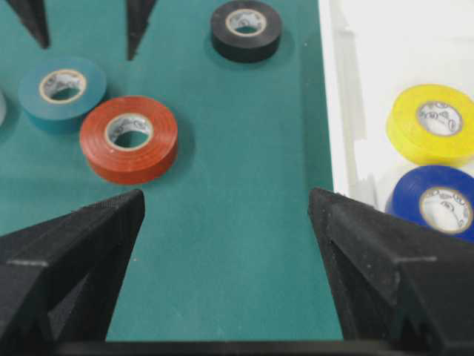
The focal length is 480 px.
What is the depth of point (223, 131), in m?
0.39
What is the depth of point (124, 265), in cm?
13.9
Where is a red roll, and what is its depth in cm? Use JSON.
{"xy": [137, 165], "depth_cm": 34.8}
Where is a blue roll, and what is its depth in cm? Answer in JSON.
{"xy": [58, 93], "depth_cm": 40.2}
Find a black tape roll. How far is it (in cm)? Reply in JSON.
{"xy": [238, 16], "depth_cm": 44.2}
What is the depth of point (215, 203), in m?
0.35
